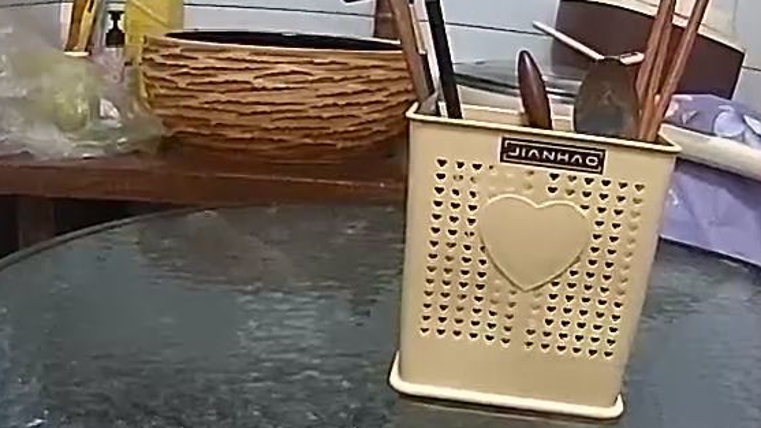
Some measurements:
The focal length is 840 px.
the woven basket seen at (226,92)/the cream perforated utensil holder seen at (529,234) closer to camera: cream perforated utensil holder
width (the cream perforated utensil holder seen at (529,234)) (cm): 13.1
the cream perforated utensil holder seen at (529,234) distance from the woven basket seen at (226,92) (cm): 62.7
